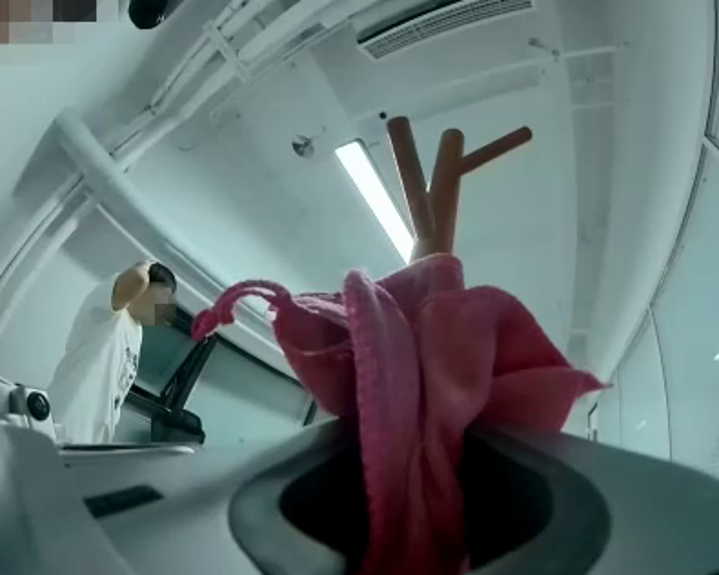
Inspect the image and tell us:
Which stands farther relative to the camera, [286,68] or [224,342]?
[224,342]

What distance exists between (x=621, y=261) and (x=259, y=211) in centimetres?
292.9

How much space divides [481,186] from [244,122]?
1949 millimetres

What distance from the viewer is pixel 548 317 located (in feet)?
9.175

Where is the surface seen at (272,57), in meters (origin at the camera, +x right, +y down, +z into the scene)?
(-0.576, -1.307, 1.330)

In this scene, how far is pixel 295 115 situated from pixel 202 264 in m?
1.216

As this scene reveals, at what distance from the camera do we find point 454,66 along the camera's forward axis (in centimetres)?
123.9

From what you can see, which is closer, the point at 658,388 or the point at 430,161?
the point at 658,388

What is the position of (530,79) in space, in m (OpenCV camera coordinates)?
(0.920, -1.232, 1.134)

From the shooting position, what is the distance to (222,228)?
214.2cm

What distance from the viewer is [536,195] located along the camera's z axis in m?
1.720

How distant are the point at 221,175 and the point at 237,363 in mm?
1655

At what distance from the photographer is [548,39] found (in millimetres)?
883

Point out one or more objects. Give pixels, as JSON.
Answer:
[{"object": "bunched red cloth", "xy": [421, 346]}]

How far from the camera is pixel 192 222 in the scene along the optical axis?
193.2 cm

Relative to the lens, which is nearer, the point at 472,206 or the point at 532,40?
the point at 532,40

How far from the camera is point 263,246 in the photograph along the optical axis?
2.446m

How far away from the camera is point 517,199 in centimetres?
181.9
